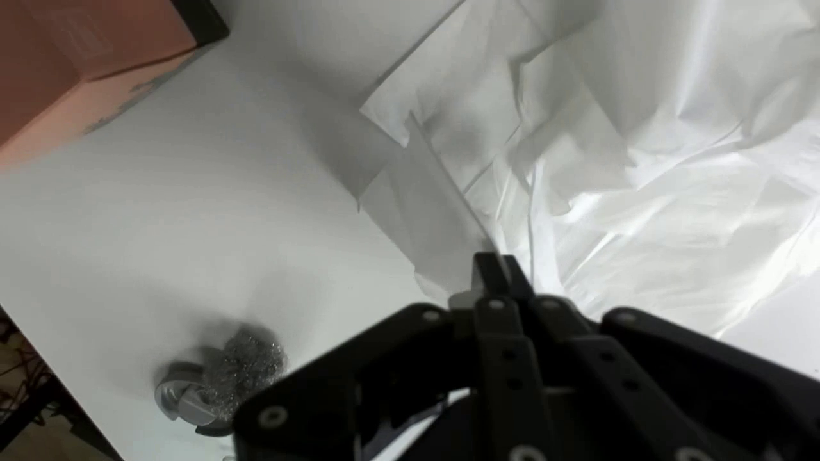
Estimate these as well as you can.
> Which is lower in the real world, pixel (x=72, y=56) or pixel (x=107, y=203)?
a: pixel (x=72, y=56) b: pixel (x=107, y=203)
b: pixel (x=107, y=203)
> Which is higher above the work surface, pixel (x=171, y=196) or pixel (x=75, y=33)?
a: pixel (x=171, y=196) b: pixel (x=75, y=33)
b: pixel (x=75, y=33)
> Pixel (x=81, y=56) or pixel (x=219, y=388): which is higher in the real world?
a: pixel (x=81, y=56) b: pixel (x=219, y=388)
a: pixel (x=81, y=56)
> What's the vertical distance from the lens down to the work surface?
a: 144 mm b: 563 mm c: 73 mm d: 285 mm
d: 285 mm
